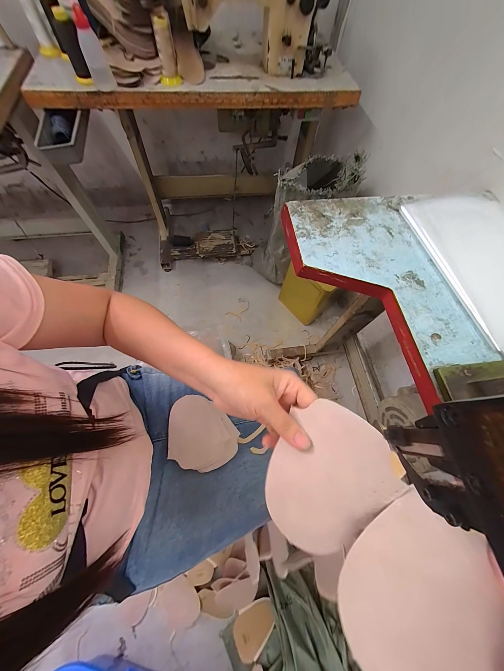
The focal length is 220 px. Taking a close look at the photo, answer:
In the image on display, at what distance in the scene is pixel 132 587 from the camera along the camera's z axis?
0.34 m

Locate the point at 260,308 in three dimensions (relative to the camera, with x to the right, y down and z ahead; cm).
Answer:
(4.6, -14.4, 119.6)

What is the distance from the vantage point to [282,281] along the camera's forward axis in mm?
1191

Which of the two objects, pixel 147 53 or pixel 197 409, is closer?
pixel 197 409

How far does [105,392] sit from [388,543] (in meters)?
0.38

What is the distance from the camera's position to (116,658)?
2.235 feet

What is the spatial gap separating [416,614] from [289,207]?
559mm

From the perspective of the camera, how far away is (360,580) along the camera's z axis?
0.15 metres

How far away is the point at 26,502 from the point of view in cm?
17.4

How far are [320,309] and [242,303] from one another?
0.41 meters

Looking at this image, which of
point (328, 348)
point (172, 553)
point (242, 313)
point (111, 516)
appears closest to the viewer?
point (111, 516)

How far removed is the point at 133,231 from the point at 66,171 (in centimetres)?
51.2

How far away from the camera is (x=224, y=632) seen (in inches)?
28.52

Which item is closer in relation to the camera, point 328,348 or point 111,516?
point 111,516

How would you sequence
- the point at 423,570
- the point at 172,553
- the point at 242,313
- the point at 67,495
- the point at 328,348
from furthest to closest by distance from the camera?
1. the point at 242,313
2. the point at 328,348
3. the point at 172,553
4. the point at 67,495
5. the point at 423,570

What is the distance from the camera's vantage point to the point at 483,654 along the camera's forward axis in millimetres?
123

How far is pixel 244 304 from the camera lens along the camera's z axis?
1220mm

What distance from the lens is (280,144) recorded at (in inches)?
50.72

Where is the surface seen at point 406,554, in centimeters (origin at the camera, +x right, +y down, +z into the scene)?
(10.3, 14.7, 14.9)

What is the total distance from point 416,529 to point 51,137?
1.05 meters

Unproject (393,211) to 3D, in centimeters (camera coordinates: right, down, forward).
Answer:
(30.7, -27.0, 48.2)

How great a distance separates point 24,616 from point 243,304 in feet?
3.71

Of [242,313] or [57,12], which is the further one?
[242,313]
